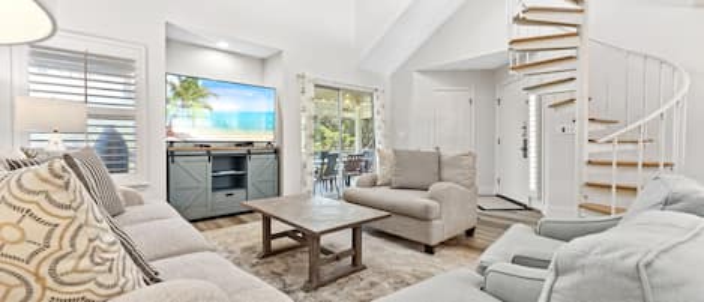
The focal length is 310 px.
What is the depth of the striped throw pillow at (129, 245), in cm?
86.1
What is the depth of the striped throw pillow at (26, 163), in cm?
148.9
